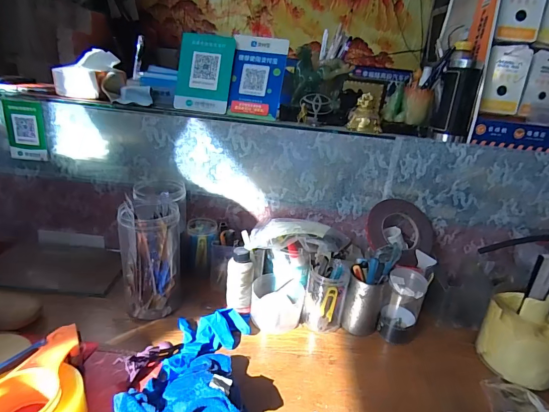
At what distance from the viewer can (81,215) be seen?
2.593 feet

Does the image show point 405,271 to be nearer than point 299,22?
Yes

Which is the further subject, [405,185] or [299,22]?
[299,22]

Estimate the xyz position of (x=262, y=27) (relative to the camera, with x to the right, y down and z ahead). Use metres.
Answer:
(-0.074, -1.161, 2.249)

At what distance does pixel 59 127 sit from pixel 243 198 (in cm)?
40.2

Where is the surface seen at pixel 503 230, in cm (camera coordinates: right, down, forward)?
(48.5, 5.1, 72.5)

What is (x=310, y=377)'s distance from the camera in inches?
21.18

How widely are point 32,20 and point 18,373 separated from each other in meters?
1.69

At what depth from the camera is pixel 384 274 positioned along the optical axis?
0.60 m

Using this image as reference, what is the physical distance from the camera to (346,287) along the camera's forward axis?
610 mm

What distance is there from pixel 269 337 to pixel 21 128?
655mm

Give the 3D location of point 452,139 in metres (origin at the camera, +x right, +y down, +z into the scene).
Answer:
(0.355, -0.132, 0.683)

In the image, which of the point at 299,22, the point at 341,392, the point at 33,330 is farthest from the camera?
the point at 299,22

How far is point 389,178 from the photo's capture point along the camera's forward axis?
2.333 feet

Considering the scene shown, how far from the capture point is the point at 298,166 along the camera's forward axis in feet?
2.34

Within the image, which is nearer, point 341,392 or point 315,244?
point 341,392

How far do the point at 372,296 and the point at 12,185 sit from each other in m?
0.77

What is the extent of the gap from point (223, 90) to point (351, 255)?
17.11 inches

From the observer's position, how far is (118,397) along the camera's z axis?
421mm

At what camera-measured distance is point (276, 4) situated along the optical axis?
219.3cm

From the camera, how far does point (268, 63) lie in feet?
2.35

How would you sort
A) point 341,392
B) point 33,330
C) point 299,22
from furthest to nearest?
point 299,22 → point 33,330 → point 341,392

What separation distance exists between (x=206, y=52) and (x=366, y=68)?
5.763 ft
